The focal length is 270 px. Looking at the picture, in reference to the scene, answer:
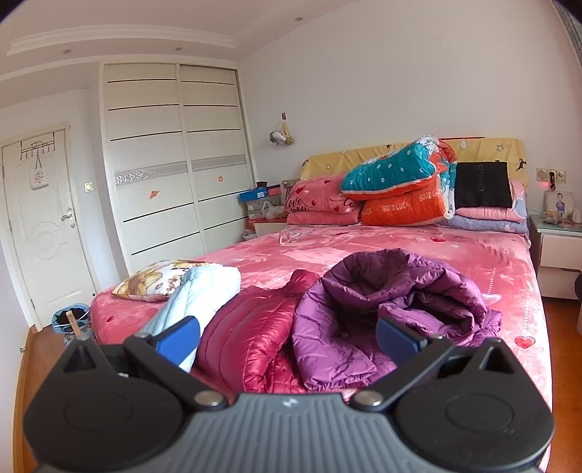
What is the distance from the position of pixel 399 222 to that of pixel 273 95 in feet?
6.141

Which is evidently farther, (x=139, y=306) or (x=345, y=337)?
(x=139, y=306)

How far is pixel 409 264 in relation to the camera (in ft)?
1.898

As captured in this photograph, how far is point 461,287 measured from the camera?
0.398 meters

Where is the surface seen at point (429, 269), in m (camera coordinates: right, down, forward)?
(0.246, 0.029, 0.431)

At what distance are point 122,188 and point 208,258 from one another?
1.171 metres

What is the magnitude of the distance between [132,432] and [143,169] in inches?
96.13

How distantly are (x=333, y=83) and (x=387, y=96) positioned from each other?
20.24 inches

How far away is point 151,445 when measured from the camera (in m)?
0.041

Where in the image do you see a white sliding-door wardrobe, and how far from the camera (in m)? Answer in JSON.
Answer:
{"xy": [175, 160], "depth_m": 2.244}

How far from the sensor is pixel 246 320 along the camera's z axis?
0.496 m

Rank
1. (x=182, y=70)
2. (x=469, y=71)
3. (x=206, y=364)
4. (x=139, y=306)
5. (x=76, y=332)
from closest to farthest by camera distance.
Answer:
(x=206, y=364) → (x=139, y=306) → (x=76, y=332) → (x=469, y=71) → (x=182, y=70)

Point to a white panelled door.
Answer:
(40, 226)

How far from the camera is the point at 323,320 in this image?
21.59 inches

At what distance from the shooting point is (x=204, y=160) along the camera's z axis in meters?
2.471

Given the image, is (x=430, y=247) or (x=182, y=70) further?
(x=182, y=70)

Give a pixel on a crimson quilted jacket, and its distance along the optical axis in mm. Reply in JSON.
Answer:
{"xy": [247, 328], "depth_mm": 468}

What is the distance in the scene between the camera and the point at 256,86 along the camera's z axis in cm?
250.6

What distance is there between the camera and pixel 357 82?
72.33 inches

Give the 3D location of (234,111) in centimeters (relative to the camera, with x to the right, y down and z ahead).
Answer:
(-58.9, -155.3, 265.7)
